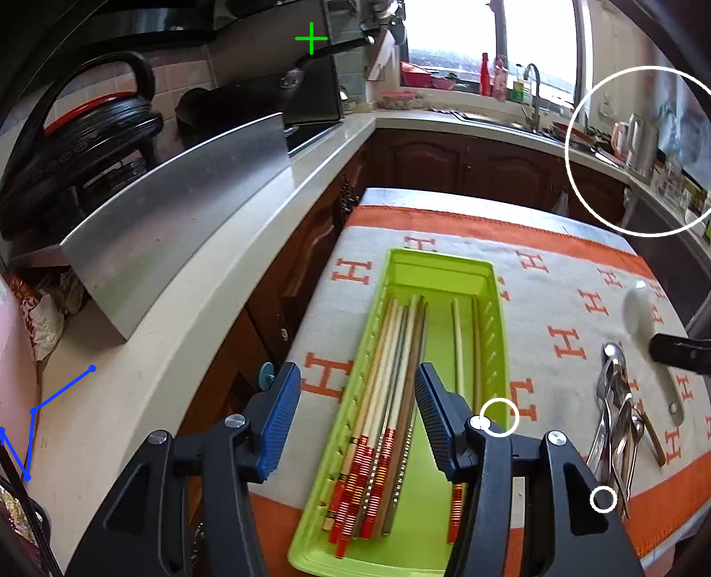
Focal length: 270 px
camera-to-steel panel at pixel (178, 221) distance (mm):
189
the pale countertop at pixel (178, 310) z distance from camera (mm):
167
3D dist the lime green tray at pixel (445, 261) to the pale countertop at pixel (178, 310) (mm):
256
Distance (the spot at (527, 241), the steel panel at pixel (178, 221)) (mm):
472
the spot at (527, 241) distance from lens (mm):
375
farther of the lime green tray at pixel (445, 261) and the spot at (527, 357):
lime green tray at pixel (445, 261)
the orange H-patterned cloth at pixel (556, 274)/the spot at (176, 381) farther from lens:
orange H-patterned cloth at pixel (556, 274)
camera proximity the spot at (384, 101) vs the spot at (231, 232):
spot at (231, 232)
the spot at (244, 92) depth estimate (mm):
403
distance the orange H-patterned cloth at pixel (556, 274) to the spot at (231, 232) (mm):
421
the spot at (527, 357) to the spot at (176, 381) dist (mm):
303
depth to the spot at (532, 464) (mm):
58
